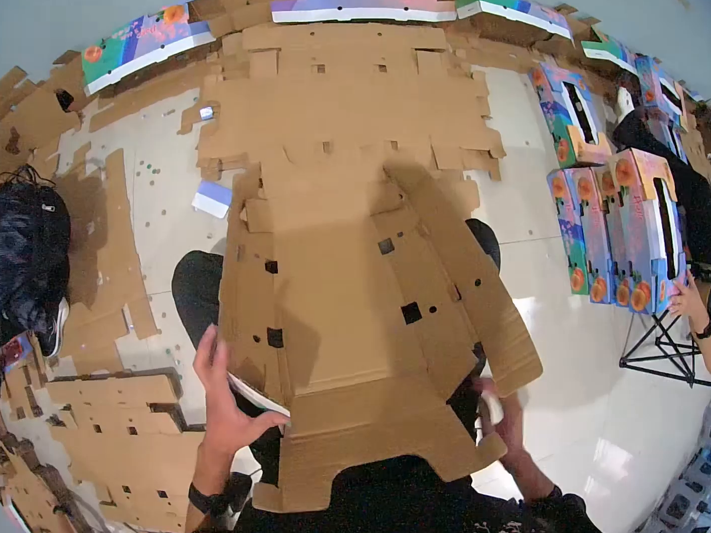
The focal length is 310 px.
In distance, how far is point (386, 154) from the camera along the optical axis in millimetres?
752

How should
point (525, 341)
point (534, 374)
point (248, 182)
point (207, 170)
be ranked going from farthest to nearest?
point (207, 170) → point (248, 182) → point (525, 341) → point (534, 374)

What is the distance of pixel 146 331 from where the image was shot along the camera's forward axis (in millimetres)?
717

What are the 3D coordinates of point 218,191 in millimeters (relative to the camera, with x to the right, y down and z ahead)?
(-365, -203, 753)

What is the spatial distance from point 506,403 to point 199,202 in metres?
0.840

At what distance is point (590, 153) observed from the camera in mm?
796

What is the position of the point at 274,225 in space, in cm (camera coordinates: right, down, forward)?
(-19.0, -9.8, 70.7)

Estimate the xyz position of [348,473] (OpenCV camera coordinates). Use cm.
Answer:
(-0.5, 24.7, 30.8)

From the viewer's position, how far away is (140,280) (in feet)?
2.364

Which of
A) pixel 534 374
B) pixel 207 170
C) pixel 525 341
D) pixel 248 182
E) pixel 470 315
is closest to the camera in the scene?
pixel 534 374

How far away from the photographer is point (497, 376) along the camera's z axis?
39.7 centimetres

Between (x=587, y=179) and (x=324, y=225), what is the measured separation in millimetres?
791

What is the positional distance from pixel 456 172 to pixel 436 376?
563mm

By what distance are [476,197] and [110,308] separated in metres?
1.134

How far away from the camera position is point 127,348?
0.713 metres

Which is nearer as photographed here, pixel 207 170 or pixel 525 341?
pixel 525 341

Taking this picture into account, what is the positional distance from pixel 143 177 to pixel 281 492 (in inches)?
35.28

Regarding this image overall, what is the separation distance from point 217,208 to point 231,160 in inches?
5.22

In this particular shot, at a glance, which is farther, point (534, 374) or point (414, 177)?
point (414, 177)

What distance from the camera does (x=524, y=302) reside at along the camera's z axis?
928 millimetres

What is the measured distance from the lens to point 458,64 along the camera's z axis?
783 mm

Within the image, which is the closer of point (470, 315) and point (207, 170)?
point (470, 315)

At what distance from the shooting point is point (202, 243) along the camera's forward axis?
0.753 metres
